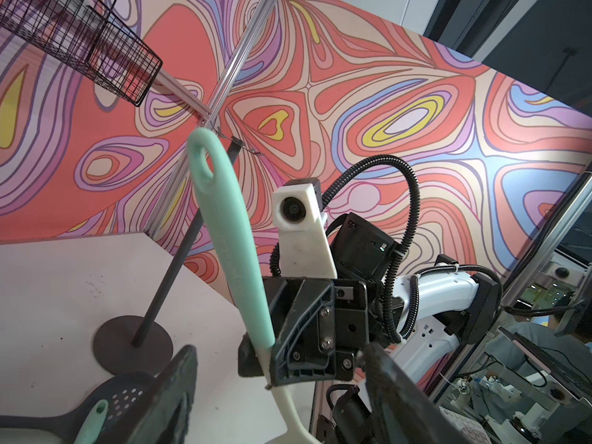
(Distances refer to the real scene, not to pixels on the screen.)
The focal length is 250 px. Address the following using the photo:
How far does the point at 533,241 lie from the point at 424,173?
0.32 metres

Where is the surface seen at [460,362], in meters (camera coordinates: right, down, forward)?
(0.455, 0.364, 0.729)

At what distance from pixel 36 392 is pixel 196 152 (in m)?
0.44

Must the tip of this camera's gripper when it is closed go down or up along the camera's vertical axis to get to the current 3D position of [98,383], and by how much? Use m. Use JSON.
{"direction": "down", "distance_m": 0.183}

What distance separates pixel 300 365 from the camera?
159 mm

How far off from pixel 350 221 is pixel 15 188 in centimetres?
66.1

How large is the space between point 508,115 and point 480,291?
545mm

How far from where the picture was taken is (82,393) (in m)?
0.34

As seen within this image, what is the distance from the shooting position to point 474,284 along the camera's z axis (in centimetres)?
42.5

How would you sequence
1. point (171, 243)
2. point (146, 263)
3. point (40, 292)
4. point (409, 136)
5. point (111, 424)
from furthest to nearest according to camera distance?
point (171, 243), point (409, 136), point (146, 263), point (40, 292), point (111, 424)

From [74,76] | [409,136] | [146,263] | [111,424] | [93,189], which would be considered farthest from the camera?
[409,136]

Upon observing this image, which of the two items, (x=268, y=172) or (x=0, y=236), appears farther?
(x=268, y=172)

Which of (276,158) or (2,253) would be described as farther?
(276,158)

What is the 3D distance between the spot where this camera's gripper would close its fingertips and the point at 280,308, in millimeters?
91

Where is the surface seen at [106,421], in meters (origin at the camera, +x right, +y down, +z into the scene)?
(-0.243, 0.240, 0.304)

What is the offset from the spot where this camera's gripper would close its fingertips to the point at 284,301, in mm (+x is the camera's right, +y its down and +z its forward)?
(-3, 8, 97)

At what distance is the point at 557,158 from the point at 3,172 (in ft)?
4.19

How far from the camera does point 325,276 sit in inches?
8.98

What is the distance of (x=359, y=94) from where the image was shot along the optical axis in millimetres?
768

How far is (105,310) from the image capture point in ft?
1.57

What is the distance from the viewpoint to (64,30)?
1.348 feet

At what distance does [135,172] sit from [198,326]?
465mm

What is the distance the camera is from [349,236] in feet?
0.92

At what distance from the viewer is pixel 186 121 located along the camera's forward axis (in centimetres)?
79.3

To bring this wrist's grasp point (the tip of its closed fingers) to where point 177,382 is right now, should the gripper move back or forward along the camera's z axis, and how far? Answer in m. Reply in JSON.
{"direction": "back", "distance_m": 0.020}

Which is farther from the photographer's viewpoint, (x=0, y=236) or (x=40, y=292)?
(x=0, y=236)

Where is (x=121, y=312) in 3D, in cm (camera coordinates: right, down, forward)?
(-36.9, 17.8, 49.9)
